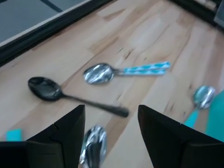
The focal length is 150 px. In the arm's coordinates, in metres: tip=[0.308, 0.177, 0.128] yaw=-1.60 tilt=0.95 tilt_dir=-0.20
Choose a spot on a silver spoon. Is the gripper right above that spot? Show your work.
Silver spoon: at (94, 139)
Spot straight below the gripper: (86, 146)
Error right in the picture ≈ 0.011 m
Error up in the picture ≈ 0.008 m
Picture right, in the arm's axes = (cos(yaw), sin(yaw)) = (cos(-1.60), sin(-1.60)) = (-0.029, -1.000)
Picture up, in the arm's axes = (-sin(yaw), cos(yaw)) = (1.000, -0.029)
Move = error right × picture right + error up × picture up = 0.011 × (-0.029, -1.000) + 0.008 × (1.000, -0.029) = (0.008, -0.011) m
Target = tip + move = (0.308, 0.177) + (0.008, -0.011) = (0.316, 0.166) m
Length of the move = √(0.008² + (-0.011)²) = 0.014 m
Lined up (within 0.02 m)? 0.014 < 0.02, so yes
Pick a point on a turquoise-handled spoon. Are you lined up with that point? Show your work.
Turquoise-handled spoon: at (99, 74)
Spot straight below the gripper: (86, 146)
Error right in the picture ≈ 0.018 m
Error up in the picture ≈ 0.129 m
Picture right, in the arm's axes = (cos(yaw), sin(yaw)) = (cos(-1.60), sin(-1.60)) = (-0.029, -1.000)
Picture up, in the arm's axes = (-sin(yaw), cos(yaw)) = (1.000, -0.029)
Move = error right × picture right + error up × picture up = 0.018 × (-0.029, -1.000) + 0.129 × (1.000, -0.029) = (0.128, -0.022) m
Target = tip + move = (0.308, 0.177) + (0.128, -0.022) = (0.436, 0.155) m
Length of the move = √(0.128² + (-0.022)²) = 0.130 m
Lined up (within 0.02 m)? 0.130 ≥ 0.02, so no
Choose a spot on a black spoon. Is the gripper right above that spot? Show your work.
Black spoon: at (48, 88)
Spot straight below the gripper: (86, 146)
Error right in the picture ≈ -0.064 m
Error up in the picture ≈ 0.079 m
Picture right, in the arm's axes = (cos(yaw), sin(yaw)) = (cos(-1.60), sin(-1.60)) = (-0.029, -1.000)
Picture up, in the arm's axes = (-sin(yaw), cos(yaw)) = (1.000, -0.029)
Move = error right × picture right + error up × picture up = -0.064 × (-0.029, -1.000) + 0.079 × (1.000, -0.029) = (0.081, 0.062) m
Target = tip + move = (0.308, 0.177) + (0.081, 0.062) = (0.389, 0.239) m
Length of the move = √(0.081² + 0.062²) = 0.102 m
Lined up (within 0.02 m)? 0.102 ≥ 0.02, so no
